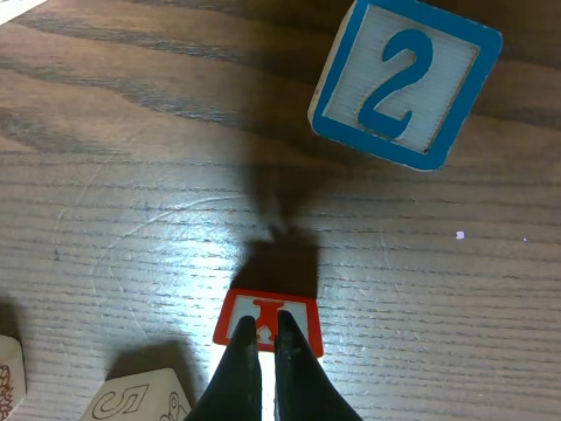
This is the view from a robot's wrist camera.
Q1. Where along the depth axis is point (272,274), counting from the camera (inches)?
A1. 4.9

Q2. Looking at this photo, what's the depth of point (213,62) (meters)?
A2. 0.106

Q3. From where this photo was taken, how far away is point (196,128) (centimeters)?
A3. 11.1

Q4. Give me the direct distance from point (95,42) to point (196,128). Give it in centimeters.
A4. 3.8

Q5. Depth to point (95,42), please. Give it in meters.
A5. 0.105

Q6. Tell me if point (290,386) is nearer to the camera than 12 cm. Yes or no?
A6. Yes.

